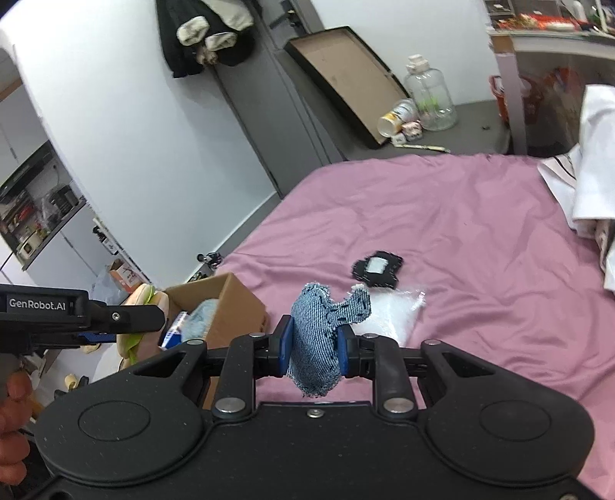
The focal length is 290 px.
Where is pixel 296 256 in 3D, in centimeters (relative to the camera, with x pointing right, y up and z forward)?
(-3.0, -0.4, 47.7)

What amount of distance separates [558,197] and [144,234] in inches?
60.59

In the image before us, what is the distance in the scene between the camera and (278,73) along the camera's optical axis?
1.145 metres

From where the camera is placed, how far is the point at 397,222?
0.433 m

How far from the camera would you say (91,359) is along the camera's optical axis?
1.404m

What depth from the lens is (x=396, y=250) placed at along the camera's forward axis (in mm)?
388

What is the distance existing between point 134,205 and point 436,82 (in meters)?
1.360

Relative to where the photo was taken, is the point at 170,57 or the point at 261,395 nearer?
the point at 261,395

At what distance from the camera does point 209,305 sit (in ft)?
1.209

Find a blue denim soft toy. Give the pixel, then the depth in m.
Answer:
[319,333], 0.125 m

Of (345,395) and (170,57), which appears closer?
(345,395)

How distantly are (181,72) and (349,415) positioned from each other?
1.556 meters

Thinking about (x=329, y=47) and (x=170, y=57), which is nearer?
(x=329, y=47)

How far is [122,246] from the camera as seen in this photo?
1.289m

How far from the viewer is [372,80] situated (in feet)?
2.737

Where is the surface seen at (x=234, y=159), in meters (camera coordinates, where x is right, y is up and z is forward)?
(-0.465, 0.545, 1.557)

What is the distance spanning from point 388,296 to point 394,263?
0.072 metres

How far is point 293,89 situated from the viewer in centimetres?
117.3
